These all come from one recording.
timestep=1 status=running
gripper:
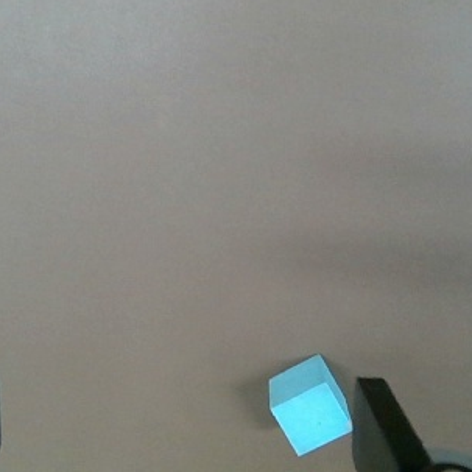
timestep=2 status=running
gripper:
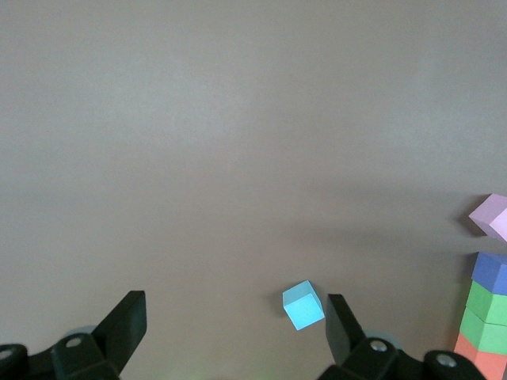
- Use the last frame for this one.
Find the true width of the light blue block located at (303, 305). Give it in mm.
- 68 mm
